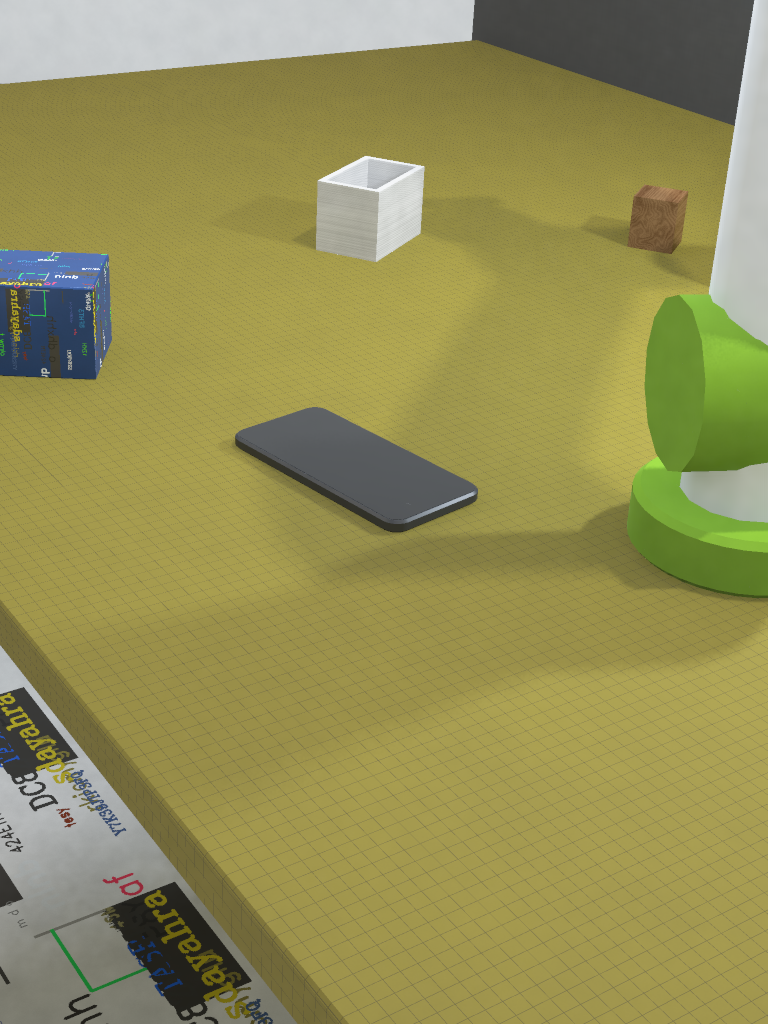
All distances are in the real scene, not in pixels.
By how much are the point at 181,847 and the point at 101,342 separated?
0.504 metres

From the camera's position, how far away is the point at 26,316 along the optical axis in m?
1.047

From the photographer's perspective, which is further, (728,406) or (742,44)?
(742,44)

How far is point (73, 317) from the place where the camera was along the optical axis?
1.048 metres

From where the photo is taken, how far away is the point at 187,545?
87.5 centimetres

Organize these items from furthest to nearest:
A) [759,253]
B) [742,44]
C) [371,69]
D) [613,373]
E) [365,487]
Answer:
1. [371,69]
2. [742,44]
3. [613,373]
4. [365,487]
5. [759,253]

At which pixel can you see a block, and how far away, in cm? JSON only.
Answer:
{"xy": [657, 219], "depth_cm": 135.8}

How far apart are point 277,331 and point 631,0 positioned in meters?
0.937

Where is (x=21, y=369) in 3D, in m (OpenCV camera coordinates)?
(-0.248, -0.097, 1.066)

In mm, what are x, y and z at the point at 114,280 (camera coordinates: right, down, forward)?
(-215, -184, 1243)

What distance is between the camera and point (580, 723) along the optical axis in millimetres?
743

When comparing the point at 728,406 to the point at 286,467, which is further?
the point at 286,467

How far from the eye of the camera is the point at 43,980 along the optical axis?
54.90 inches

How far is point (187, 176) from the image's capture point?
150.5 centimetres

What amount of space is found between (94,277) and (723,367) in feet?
1.501

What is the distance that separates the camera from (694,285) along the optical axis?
4.259ft

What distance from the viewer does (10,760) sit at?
65.73 inches

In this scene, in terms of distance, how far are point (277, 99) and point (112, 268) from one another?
1.968ft
